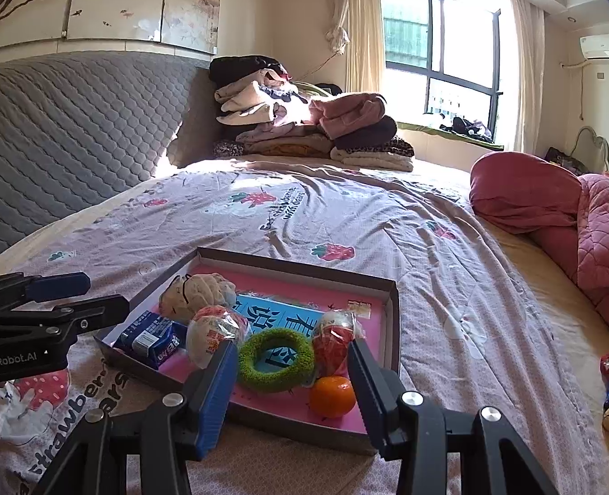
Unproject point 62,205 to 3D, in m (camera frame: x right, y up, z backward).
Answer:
(-0.714, 0.149, -0.585)

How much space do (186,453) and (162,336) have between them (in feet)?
0.731

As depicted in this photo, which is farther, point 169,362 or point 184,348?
point 184,348

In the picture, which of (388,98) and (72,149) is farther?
(388,98)

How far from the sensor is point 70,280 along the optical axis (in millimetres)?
160

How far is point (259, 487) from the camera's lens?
0.143m

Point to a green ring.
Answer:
(275, 361)

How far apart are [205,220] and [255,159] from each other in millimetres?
712

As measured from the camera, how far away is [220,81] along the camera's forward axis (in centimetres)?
129.2

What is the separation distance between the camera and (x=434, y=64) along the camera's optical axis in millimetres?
2572

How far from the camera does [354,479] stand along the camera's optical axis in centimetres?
15.2

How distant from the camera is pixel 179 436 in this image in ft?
0.188

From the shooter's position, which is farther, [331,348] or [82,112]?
[82,112]

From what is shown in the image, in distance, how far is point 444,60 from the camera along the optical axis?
8.228 feet

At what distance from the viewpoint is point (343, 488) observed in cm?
14.5

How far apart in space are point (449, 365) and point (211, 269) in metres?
0.351

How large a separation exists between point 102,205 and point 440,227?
92.4 centimetres

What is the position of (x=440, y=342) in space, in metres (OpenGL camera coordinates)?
(0.164, -0.110, -0.289)

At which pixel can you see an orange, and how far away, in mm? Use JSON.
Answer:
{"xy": [332, 395], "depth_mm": 194}
